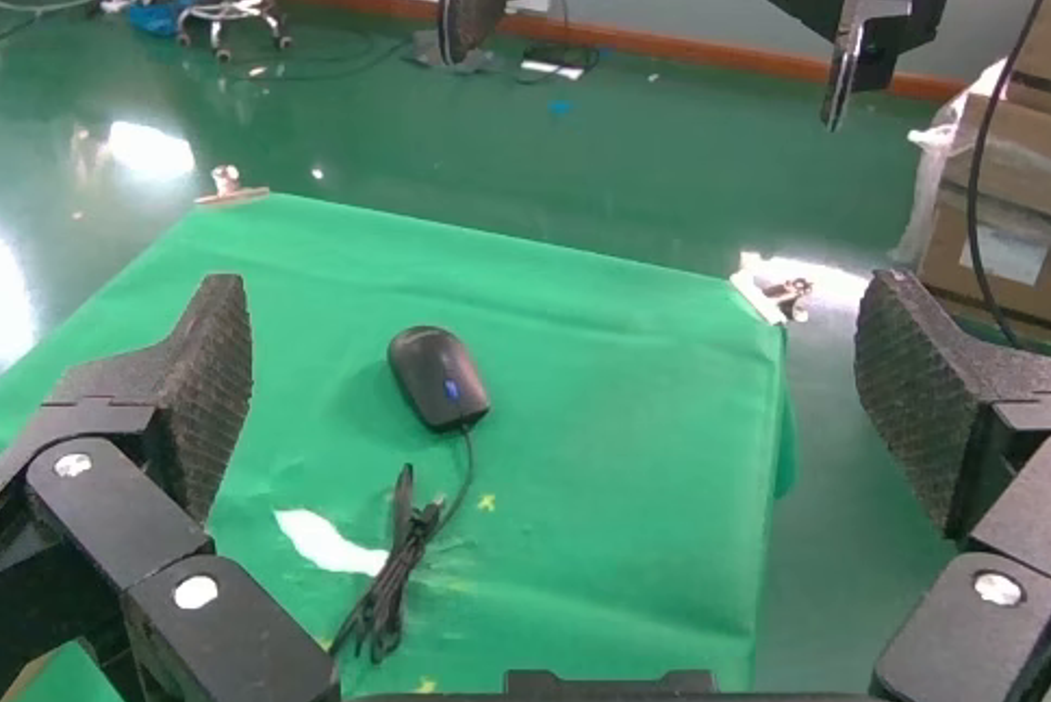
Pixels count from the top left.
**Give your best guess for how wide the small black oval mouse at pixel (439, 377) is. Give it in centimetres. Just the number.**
5.8

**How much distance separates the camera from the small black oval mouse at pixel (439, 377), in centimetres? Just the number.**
71.0

